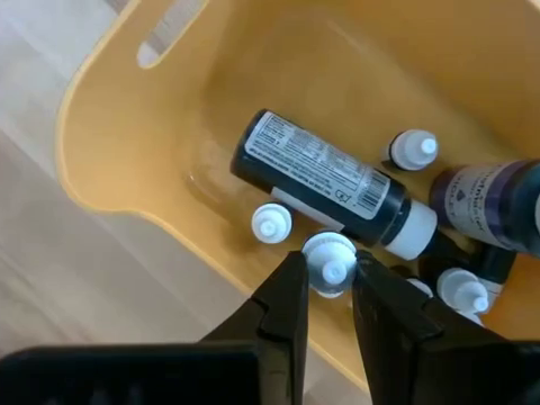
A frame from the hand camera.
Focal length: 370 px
> From point column 172, row 120, how far is the small white-capped bottle at pixel column 327, row 261? Roughly is fine. Spell it out.
Eleven centimetres.
> Figure out whether the small white-capped bottle at pixel column 327, row 261 or point column 172, row 120 is nearer the camera.
The small white-capped bottle at pixel column 327, row 261.
> If I'm looking through this camera, how far away is point column 171, row 296? Roughly is fine. Spell it out.
Twenty centimetres.
> Checking: how far is point column 527, row 18 from my camera right now? Roughly is fine. Spell it out.
Twelve centimetres.
> What's the distance from my viewpoint to point column 88, row 99? Roughly is fine. Spell it out.
Twelve centimetres.
> Is point column 516, row 42 at a shallower depth than point column 437, row 115? True or false?
True.
> How far are point column 88, row 99 and point column 527, row 18 from each other? Roughly is fine. Spell it out.
Fifteen centimetres.
> Camera-to-point column 200, row 145 range? Roughly is fine. Spell it out.
Nineteen centimetres.
